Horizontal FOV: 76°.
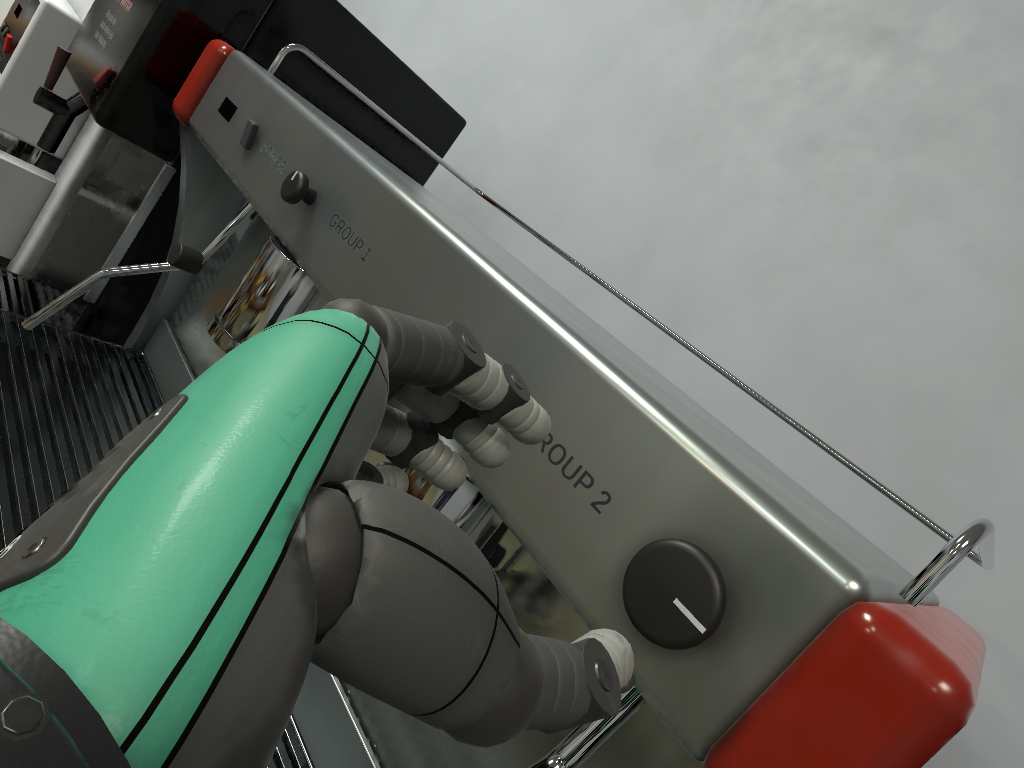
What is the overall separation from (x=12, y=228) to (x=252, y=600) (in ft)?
4.354

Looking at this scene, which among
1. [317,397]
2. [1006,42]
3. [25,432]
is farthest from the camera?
[1006,42]

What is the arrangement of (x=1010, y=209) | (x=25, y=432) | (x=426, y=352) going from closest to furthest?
(x=426, y=352), (x=25, y=432), (x=1010, y=209)

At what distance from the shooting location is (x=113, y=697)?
0.065m

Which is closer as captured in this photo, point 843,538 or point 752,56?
point 843,538

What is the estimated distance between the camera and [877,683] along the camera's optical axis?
9.05 inches

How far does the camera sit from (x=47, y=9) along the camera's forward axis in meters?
0.986

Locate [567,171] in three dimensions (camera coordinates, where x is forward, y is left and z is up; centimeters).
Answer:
(117.8, -10.0, 38.1)

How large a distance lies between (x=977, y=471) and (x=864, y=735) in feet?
2.037

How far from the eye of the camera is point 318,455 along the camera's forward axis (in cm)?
10.1

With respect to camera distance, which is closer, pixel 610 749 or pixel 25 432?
pixel 610 749

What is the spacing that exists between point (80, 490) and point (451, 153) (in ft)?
4.543

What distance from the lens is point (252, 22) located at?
0.815 metres

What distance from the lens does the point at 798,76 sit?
966mm

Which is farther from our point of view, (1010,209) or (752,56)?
(752,56)

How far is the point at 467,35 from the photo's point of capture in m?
1.459

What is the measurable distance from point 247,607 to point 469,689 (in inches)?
1.79

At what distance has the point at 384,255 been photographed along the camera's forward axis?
0.472 m

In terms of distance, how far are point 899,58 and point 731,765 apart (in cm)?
97.0

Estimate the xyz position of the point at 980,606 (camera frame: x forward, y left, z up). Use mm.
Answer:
(682, -487, -231)

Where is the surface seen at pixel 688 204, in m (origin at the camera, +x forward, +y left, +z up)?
(1.015, -0.273, 0.277)

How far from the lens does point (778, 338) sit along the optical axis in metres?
0.879

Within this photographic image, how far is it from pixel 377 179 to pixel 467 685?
0.456 meters
